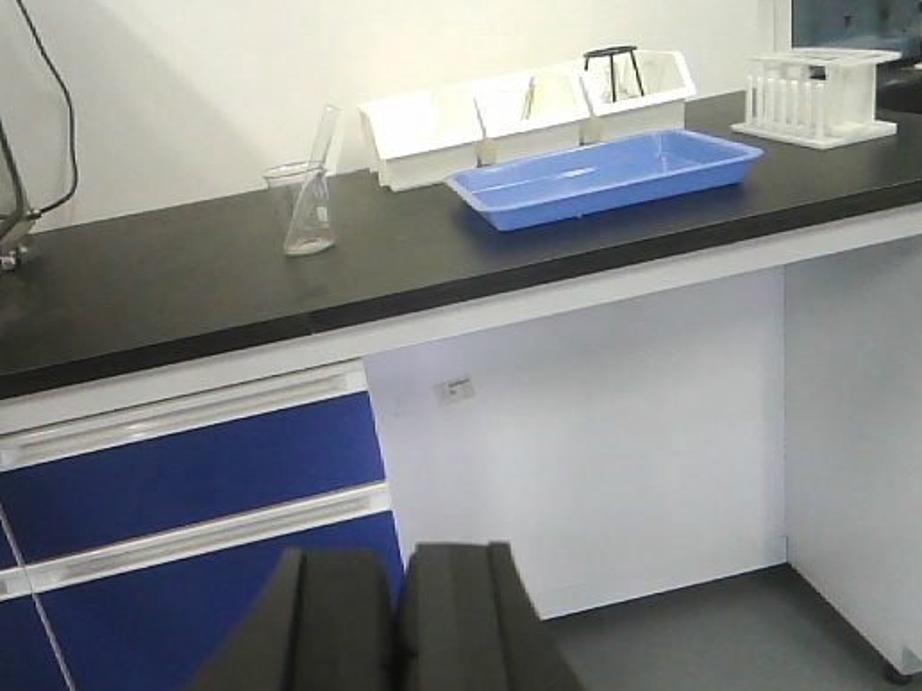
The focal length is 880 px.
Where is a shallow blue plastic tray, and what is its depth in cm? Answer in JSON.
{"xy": [638, 181], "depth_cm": 96.3}
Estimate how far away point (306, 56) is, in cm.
145.6
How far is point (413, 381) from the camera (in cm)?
129.9
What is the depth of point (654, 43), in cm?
152.3
